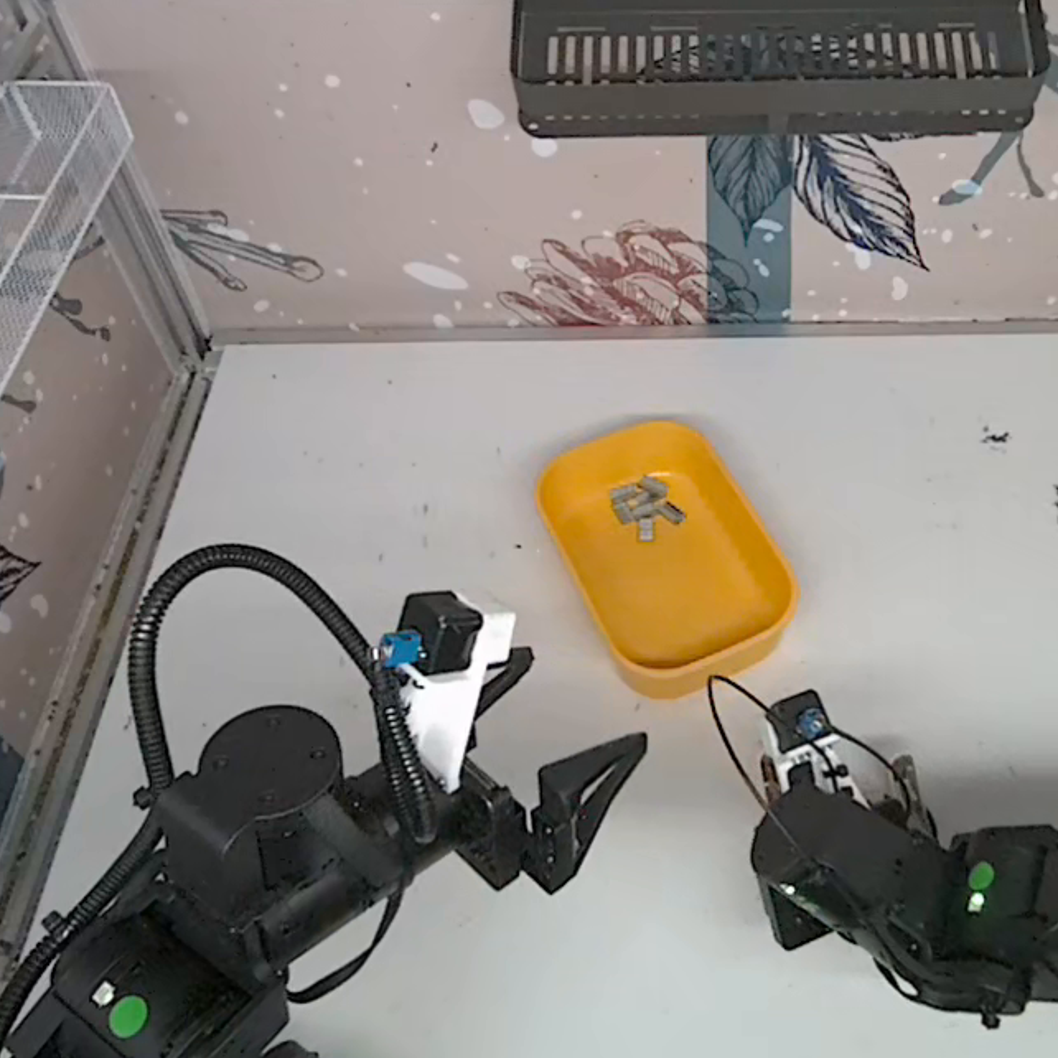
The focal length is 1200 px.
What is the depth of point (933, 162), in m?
1.135
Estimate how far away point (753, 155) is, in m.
1.135
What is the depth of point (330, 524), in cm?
109.0
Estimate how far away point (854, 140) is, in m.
1.128
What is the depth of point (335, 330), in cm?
126.3
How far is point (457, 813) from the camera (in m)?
0.584
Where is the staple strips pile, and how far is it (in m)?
(646, 500), 1.094 m
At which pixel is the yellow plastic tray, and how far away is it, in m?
(688, 594), 1.035 m
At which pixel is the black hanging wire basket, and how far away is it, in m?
(958, 43), 0.952 m
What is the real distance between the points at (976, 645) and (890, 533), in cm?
12.8
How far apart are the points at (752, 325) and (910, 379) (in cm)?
17.9
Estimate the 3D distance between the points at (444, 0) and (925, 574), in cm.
64.2
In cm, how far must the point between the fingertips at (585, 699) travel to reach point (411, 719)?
12.7
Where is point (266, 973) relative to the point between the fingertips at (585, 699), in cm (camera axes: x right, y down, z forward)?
-12.1, 8.0, -16.1
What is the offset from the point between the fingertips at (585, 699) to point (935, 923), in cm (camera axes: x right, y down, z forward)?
18.8, 11.0, -3.8
